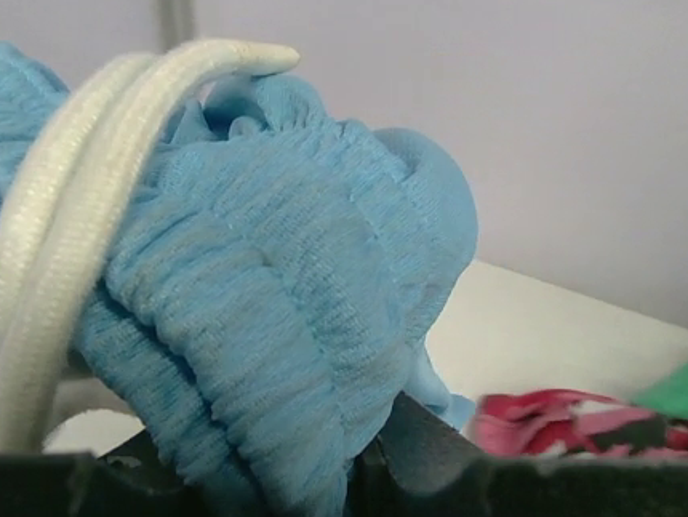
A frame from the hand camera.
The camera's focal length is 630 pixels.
Question: What's the 3D distance pixel 300,485 to pixel 548,316?
Answer: 70 centimeters

Question: Tell me the distance from the viewpoint to pixel 400,92.
Answer: 65 centimeters

Question: Could you check if pixel 666,66 is closer to the camera than 100 centimeters? True or false?
Answer: True

Question: Need to know if pixel 300,485 is further from the camera than pixel 589,236. True or false?
Answer: False

Question: Compute the depth of pixel 199,303 in camera coordinates.
Answer: 7 centimeters

Question: If you measured from the camera, how much farther would pixel 548,316 be than pixel 196,322?
Answer: 65 centimeters

Question: How far is pixel 196,322 away from pixel 589,236?
Answer: 69 centimeters

